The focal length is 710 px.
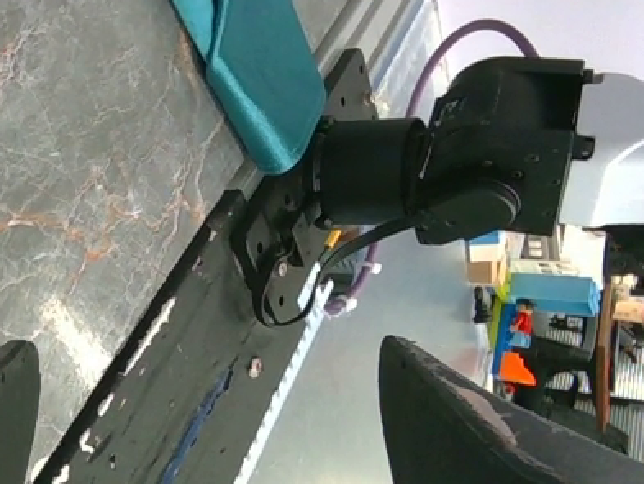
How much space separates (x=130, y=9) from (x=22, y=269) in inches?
4.69

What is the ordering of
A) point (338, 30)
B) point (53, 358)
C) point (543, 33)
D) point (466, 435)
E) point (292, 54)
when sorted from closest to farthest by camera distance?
point (466, 435)
point (53, 358)
point (292, 54)
point (338, 30)
point (543, 33)

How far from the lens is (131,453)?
0.29 metres

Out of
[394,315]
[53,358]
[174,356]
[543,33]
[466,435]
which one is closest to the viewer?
[466,435]

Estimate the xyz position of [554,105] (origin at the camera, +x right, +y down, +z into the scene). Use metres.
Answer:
(0.111, -0.066, 0.369)

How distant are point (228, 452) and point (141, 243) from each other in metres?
0.13

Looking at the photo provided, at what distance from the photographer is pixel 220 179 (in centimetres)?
35.4

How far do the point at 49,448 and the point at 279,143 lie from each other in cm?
18.8

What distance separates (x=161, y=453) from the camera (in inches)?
12.37

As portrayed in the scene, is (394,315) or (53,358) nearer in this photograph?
(53,358)

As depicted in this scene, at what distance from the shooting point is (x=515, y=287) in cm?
92.9

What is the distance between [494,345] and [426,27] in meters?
0.44

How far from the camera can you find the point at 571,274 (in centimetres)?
91.3

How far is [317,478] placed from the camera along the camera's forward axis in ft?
1.55

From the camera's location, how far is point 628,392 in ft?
13.68

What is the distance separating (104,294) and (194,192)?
7.7 centimetres

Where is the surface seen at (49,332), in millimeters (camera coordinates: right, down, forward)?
(-101, 33, 249)

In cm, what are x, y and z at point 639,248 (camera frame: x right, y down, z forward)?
(55.2, 1.4, 134.5)

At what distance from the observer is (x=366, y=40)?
1.733 feet

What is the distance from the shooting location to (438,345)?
74.2 centimetres

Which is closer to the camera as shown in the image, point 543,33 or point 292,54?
point 292,54

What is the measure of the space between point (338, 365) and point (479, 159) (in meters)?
0.20

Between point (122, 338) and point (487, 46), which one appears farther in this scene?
point (487, 46)
